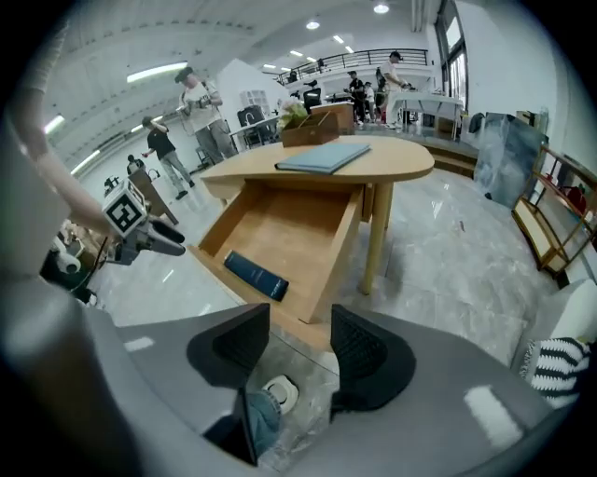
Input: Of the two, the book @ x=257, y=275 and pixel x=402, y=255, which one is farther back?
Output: pixel x=402, y=255
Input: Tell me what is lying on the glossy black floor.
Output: The floor isn't black; it is a pale grey, shiny, marble-like surface.
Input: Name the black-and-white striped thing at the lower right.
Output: A striped piece of fabric
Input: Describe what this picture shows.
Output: A gripper faces a wooden table with an open drawer in a bright, spacious room where several people stand in the background.
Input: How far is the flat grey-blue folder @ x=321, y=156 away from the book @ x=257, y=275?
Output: 27.7 cm
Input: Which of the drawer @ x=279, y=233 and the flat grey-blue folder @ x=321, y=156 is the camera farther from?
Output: the drawer
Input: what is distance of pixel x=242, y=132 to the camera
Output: 294.2 cm
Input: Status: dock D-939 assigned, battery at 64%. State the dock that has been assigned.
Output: The assigned dock is D-939.
